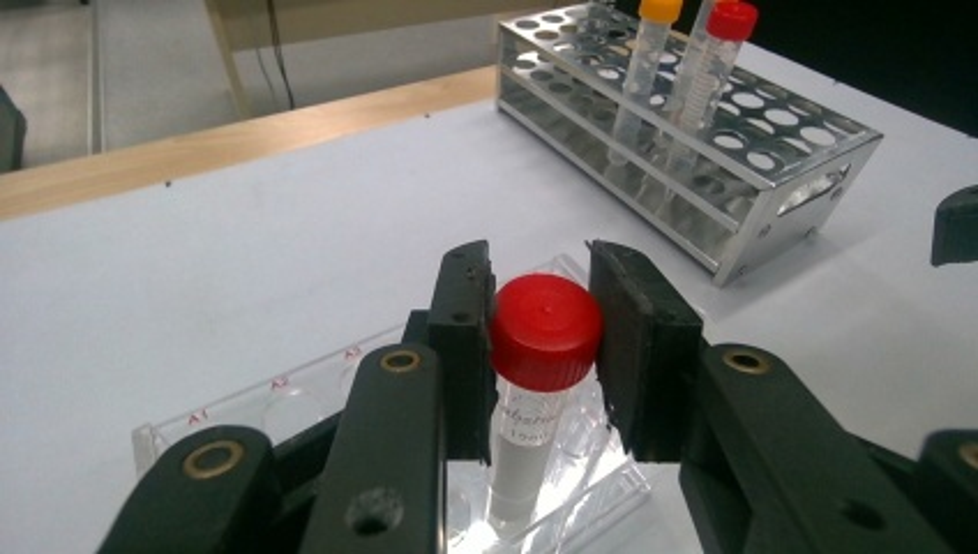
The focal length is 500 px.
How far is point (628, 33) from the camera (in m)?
0.369
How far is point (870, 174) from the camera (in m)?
0.383
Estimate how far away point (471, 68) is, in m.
2.115
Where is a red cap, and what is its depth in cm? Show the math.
Location: (720, 24)
Edges: (709, 21), (755, 21)
Span in the image = 755 - 709 = 46 px
Physical span ≈ 2.0 cm
Distance = focal length × physical span / span in the image = 500 × 2.0 / 46 = 21.7 cm
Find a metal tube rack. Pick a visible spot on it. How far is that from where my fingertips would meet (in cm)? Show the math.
Where the fingertips would meet: pixel (534, 305), depth ≈ 11.2 cm
Metal tube rack: pixel (734, 206), depth ≈ 26.4 cm
Forward = object depth - fingertip depth = 26.4 - 11.2 = 15.2 cm
Right of the fingertips ≈ 12.1 cm
Down from the fingertips ≈ -4.3 cm
Total distance = √(forward² + right² + down²) = √(15.2² + 12.1² + (-4.3)²) = 19.9 cm
